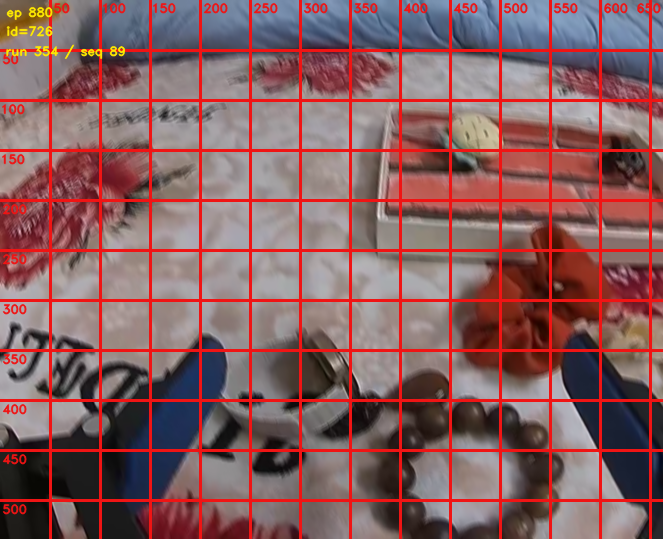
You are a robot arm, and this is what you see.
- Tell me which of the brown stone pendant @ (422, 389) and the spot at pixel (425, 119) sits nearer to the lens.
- The brown stone pendant @ (422, 389).
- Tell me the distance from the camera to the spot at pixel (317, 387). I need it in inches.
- 9.2 inches.
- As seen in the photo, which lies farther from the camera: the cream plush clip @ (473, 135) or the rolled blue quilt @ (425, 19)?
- The rolled blue quilt.
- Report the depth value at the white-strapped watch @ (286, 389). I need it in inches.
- 9.2 inches.
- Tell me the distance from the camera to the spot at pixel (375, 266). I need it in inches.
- 11.9 inches.
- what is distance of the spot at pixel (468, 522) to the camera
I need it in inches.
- 6.5 inches.
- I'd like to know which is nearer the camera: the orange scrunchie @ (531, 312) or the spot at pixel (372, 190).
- The orange scrunchie @ (531, 312).
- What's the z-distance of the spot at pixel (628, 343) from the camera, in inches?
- 7.9 inches.
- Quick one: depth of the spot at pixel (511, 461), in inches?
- 7.4 inches.
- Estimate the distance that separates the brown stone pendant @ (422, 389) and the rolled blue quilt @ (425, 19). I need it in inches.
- 30.0 inches.
